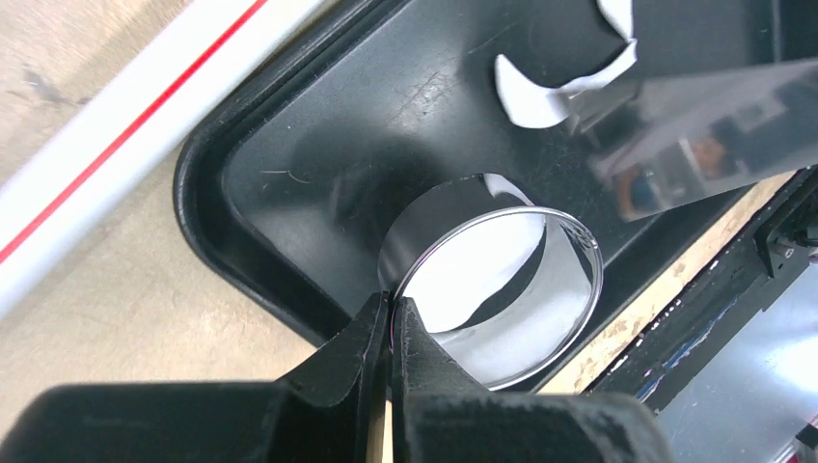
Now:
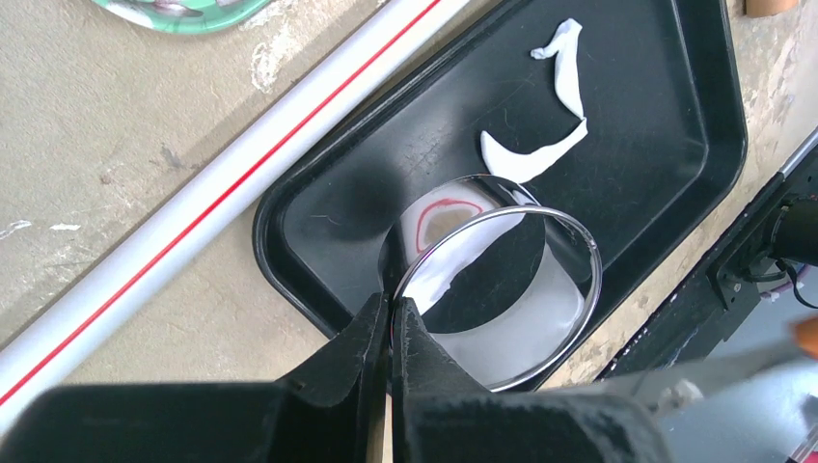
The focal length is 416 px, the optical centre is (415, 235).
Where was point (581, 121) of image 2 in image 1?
[628, 43]
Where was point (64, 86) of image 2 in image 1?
out of view
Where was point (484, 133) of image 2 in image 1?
[501, 58]
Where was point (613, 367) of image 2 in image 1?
[638, 342]
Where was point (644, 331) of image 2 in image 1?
[677, 303]
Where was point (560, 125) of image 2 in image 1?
[601, 49]
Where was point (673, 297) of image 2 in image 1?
[713, 264]
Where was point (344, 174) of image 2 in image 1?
[309, 113]
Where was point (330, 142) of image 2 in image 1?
[278, 64]
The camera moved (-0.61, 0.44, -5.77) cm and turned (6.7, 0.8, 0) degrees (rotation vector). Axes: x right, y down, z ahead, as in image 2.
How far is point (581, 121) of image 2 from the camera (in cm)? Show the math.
Match in image 1: (628, 43)
Lens distortion: small
Without the rotation = (628, 43) rotated by (-6.7, -0.8, 0) degrees = (611, 100)
Shift in x = 611 - 581 = 30 px
Pixels from centre = 611 - 415 = 196 px
Depth = (focal length × move right - pixels from centre × move ahead) / shift = (416 × (-0.61) - 196 × (-5.77)) / 30 = (-253.76 - (-1130.92)) / 30 = 877.16 / 30 = 29.2 cm
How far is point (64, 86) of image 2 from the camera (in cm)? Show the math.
Match in image 1: out of view, so can't triangulate
Depth ≈ 16.7 cm
